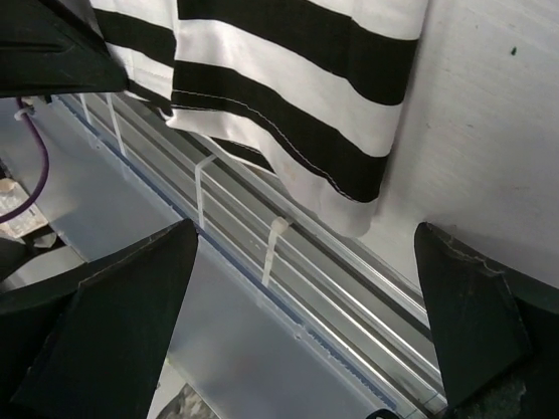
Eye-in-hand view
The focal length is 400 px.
gripper has to go right for the striped cloth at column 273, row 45? Answer: no
find the forward offset of the striped cloth from the fingertips along the gripper's axis
(in centimeters) Answer: approx. 5.1cm
